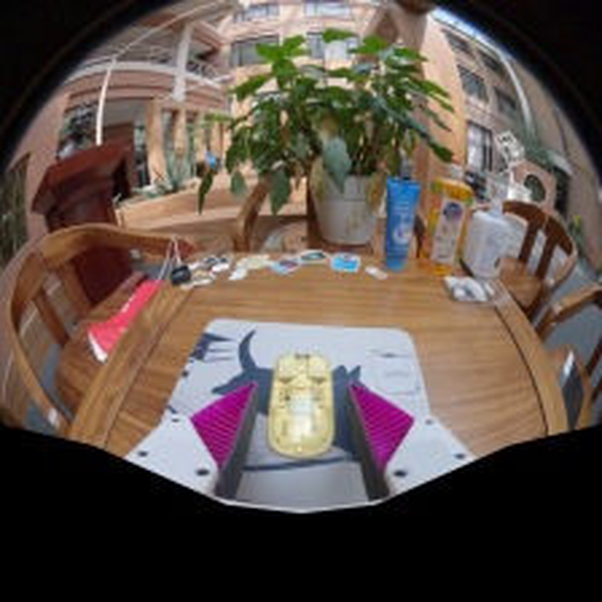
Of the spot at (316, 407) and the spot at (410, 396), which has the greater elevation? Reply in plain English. The one that's higher is the spot at (316, 407).
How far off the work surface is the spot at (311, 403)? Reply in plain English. Relative to the work surface, the height of the spot at (311, 403) is 0.022m.
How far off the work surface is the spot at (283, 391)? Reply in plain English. The spot at (283, 391) is 0.020m above the work surface.
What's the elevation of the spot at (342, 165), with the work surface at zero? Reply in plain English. The spot at (342, 165) is 0.154m above the work surface.
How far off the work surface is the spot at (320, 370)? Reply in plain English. Measured up from the work surface, the spot at (320, 370) is at 0.023m.
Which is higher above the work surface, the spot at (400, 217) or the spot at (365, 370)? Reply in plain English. The one that's higher is the spot at (400, 217).
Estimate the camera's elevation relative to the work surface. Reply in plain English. The camera is 0.204m above the work surface.
